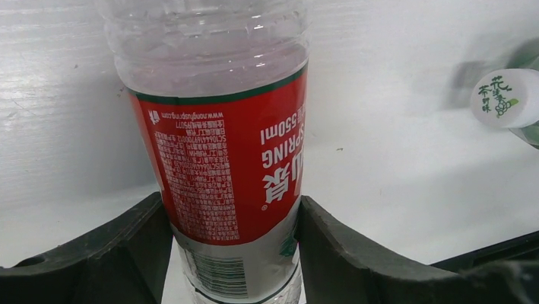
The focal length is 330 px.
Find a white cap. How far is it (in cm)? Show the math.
Position in the image: (512, 95)
Edges: (512, 68), (512, 127)
Span in the image = 127 - 68 = 59 px
Actual span: about 2.9 cm
Depth = focal length * actual span / span in the image = 330 * 2.9 / 59 = 16.2 cm
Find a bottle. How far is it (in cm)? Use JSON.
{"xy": [208, 40], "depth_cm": 8.2}
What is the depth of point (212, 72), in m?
0.083
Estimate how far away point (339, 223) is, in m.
0.102
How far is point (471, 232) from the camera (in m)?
0.298
